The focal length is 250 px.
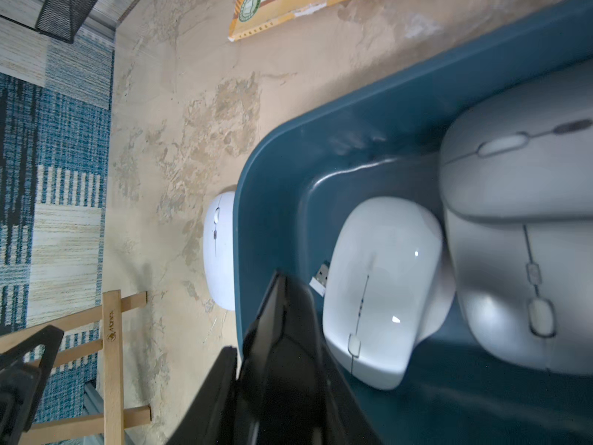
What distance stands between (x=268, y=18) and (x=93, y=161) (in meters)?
0.51

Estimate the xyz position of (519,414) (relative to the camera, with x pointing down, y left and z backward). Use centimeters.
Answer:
(8.8, -10.9, -13.5)

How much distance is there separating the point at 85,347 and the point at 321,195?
53.8cm

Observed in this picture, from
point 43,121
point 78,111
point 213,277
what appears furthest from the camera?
point 78,111

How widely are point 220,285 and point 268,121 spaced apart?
0.519 ft

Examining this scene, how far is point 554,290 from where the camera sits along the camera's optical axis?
11.4 centimetres

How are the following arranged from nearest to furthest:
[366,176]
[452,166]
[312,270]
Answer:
[452,166] → [366,176] → [312,270]

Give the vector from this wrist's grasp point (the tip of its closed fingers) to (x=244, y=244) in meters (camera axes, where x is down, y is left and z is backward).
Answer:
(-0.036, 0.028, -0.072)

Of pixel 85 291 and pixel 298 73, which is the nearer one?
pixel 298 73

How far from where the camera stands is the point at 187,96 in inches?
12.82

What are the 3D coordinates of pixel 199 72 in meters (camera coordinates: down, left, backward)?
(-0.181, 0.126, -0.311)

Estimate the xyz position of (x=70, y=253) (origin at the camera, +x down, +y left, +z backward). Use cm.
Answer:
(6.1, 48.0, -48.9)

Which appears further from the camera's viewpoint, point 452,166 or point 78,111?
point 78,111

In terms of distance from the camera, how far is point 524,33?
0.09 meters

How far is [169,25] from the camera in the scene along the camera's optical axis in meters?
0.36

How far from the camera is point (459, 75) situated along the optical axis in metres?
0.11

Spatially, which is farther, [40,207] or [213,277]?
[40,207]

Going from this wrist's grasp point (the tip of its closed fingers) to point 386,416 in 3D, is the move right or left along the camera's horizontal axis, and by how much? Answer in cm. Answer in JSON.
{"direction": "right", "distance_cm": 6.0}

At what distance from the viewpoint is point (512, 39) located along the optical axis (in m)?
0.10

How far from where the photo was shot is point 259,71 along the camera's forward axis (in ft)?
0.82

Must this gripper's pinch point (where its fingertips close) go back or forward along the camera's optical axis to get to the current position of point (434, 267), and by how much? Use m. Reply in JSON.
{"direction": "forward", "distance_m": 0.046}

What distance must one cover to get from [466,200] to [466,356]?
0.297 feet

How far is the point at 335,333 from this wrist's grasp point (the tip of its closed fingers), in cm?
7.7

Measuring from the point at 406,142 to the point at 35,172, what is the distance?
2.091 ft

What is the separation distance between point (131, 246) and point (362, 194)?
0.41 meters

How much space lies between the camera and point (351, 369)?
0.17 metres

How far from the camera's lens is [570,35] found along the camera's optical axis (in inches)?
3.71
